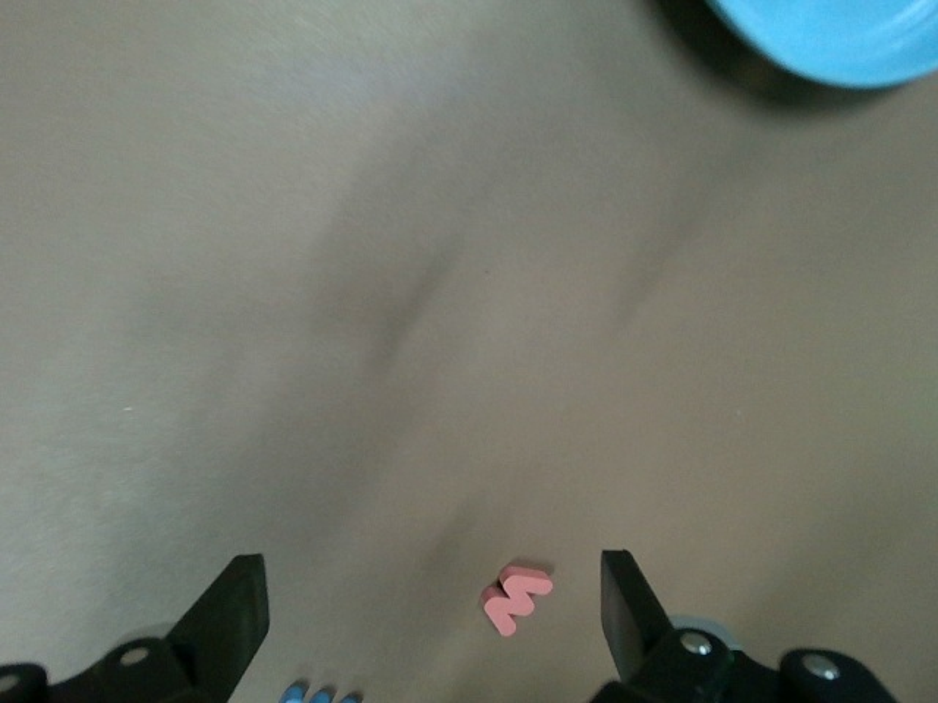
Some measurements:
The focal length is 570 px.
how far left right up down to get on the blue plate at [839, 43]
[centimeters] Round it. Return JSON. Count right and down as positive. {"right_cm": 16, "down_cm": -18}
Quick check: fingertips to the blue plate at [839, 43], along the approach axis, how far? [centimeters] Round it. Return JSON. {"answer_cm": 8}
